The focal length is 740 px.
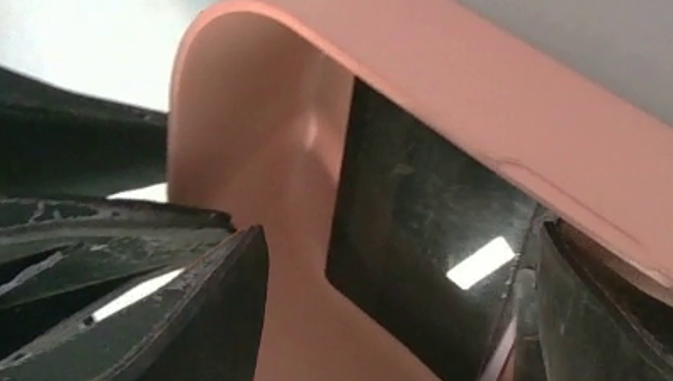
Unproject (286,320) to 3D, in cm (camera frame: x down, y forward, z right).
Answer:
(3.4, 19.8, -1.3)

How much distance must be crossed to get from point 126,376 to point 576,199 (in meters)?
0.06

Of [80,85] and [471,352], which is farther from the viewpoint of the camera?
[80,85]

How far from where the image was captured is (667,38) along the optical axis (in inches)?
4.74

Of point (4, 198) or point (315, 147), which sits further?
point (315, 147)

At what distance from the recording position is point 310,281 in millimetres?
205

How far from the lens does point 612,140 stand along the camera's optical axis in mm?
115

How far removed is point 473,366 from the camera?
0.585 ft

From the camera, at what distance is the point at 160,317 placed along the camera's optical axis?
100 millimetres

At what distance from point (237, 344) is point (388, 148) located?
0.07 metres

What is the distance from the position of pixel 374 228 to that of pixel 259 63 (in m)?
0.05

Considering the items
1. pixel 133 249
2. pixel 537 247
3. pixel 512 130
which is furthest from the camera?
pixel 133 249

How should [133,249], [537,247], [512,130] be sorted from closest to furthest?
[512,130] → [537,247] → [133,249]

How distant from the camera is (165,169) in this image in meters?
0.19

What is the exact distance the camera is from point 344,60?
0.399ft

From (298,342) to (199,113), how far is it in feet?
0.22

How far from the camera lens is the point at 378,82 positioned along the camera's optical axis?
0.386 ft

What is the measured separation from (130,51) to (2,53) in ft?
0.43

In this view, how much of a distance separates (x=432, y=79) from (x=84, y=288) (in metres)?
0.11

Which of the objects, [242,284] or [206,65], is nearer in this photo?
[242,284]

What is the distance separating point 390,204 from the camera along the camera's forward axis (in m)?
0.18

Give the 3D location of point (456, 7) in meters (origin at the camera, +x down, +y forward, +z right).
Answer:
(-0.037, 0.144, 0.024)

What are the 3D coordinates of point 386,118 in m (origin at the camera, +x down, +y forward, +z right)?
(-0.017, 0.169, 0.012)
